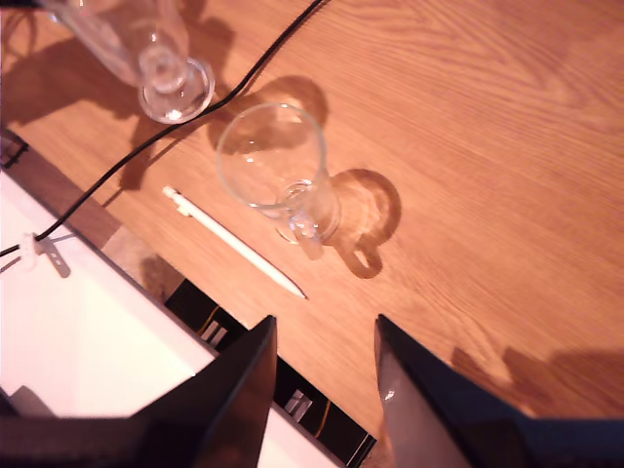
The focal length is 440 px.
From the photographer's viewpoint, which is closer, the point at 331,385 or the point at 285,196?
the point at 331,385

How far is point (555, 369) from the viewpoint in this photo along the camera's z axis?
0.973ft

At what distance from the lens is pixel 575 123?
335 mm

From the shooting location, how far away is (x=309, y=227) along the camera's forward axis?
0.842 feet

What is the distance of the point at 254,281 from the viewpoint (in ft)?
1.127

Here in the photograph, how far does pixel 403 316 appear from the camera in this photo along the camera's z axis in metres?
0.320

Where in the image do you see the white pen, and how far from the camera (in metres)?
(235,245), 0.349 metres

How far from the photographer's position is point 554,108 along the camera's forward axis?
340mm

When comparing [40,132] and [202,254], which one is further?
[40,132]

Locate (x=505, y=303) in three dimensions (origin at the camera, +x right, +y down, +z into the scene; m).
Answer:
(0.131, 0.049, 0.311)

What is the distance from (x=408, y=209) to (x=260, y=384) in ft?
0.825

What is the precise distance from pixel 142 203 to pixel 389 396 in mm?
318

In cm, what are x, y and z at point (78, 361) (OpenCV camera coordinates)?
(-18.5, 9.9, 34.5)

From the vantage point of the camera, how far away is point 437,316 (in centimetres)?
31.7

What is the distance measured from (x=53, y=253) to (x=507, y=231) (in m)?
0.360

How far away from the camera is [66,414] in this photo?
1.102 ft

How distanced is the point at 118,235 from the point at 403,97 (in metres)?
0.271

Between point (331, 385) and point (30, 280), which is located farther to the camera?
point (30, 280)
